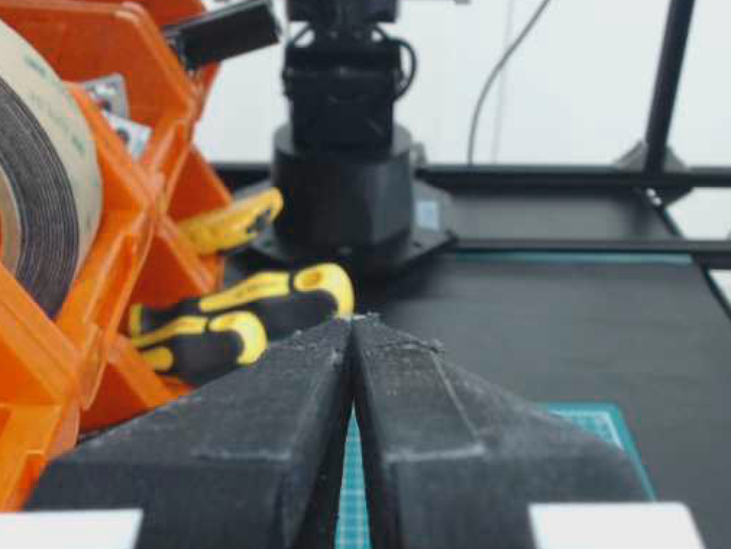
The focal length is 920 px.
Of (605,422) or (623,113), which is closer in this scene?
(605,422)

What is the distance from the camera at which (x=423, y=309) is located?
0.73 meters

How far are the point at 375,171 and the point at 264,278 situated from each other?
14.69 inches

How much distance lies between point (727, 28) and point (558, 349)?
1357 millimetres

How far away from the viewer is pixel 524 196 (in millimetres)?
935

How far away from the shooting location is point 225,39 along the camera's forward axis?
16.94 inches

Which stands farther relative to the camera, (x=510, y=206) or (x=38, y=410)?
(x=510, y=206)

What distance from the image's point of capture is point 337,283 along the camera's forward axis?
39.5 centimetres

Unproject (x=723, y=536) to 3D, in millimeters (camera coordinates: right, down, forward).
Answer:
(206, 151, 524)

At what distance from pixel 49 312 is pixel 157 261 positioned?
0.18m

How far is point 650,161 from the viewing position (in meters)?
0.96

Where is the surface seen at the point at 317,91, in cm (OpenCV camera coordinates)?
(-3.7, -14.3, 72.4)

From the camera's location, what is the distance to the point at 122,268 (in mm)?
287

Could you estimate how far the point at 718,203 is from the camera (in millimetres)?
1901

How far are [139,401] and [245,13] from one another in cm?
18.8

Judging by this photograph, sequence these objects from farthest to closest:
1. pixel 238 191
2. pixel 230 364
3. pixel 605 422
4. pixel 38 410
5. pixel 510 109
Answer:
pixel 510 109, pixel 238 191, pixel 605 422, pixel 230 364, pixel 38 410

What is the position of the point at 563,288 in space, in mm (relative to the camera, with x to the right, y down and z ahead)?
(166, 12, 768)

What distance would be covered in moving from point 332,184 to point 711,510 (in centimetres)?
38.1

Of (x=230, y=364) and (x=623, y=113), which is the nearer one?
(x=230, y=364)

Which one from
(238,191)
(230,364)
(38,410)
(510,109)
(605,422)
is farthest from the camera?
(510,109)

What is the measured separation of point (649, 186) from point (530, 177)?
12.4 cm

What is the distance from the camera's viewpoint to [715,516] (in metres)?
0.54

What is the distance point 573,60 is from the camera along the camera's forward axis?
72.24 inches
